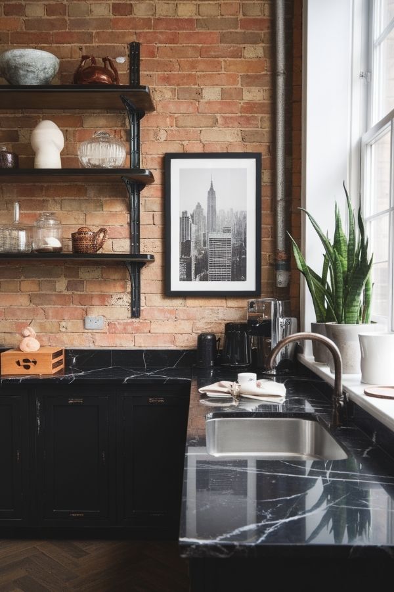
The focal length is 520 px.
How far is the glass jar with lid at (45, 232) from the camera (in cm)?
285.9
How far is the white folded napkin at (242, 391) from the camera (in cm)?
214.3
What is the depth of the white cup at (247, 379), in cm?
216.6
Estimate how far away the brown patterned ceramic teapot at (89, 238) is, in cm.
276.8
